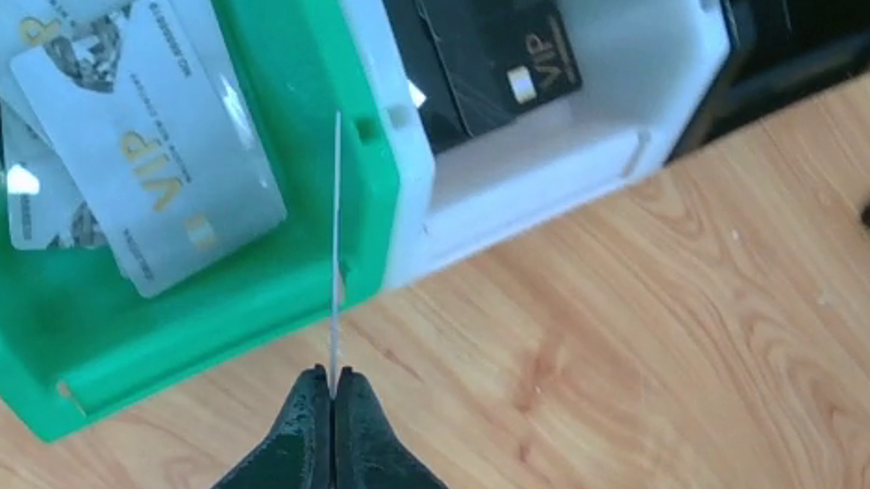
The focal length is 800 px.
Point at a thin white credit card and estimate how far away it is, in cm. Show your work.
Location: (173, 175)
Edge pixels: (89, 28), (220, 259)
Size in pixels = √((220 - 89)² + (259 - 28)²) = 266 px
Actual size ≈ 8.3 cm
Depth = focal length × actual size / size in pixels = 800 × 8.3 / 266 = 25.0 cm
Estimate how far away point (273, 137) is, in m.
0.274
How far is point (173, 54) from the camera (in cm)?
25.7
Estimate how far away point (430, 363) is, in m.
0.318
